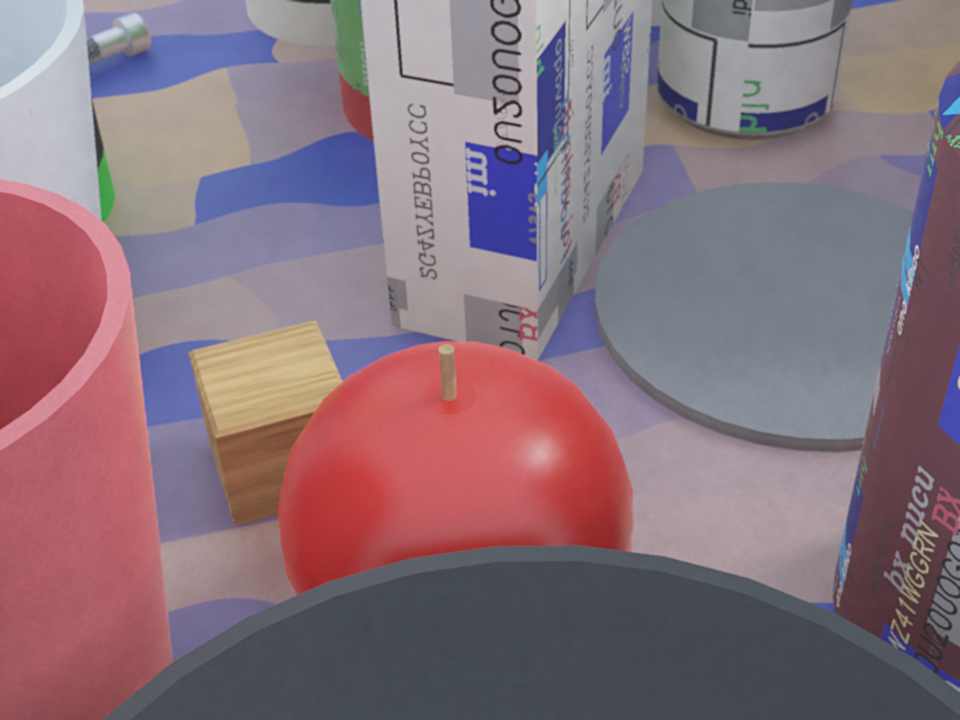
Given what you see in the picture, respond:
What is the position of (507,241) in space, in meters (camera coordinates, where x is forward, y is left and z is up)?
(0.299, -0.006, 0.026)

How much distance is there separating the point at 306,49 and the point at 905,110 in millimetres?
188

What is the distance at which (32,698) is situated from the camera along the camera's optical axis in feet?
0.636

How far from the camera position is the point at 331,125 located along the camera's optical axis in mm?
403

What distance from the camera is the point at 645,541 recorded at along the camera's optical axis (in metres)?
0.277

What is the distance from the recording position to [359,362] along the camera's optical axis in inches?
12.65

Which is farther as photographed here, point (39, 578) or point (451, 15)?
point (451, 15)

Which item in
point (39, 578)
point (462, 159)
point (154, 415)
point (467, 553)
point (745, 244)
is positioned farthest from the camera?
point (745, 244)

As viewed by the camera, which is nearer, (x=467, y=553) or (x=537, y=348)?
(x=467, y=553)

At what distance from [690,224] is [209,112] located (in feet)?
0.506

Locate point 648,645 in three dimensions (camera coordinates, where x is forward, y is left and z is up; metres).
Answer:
(0.205, -0.026, -0.043)

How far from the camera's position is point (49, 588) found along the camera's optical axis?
18.2 centimetres

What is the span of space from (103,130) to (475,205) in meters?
0.160

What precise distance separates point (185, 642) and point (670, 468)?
10.7 cm

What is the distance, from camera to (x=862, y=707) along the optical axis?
0.626ft

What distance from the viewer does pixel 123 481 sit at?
189mm

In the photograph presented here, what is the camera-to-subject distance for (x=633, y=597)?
20.2cm
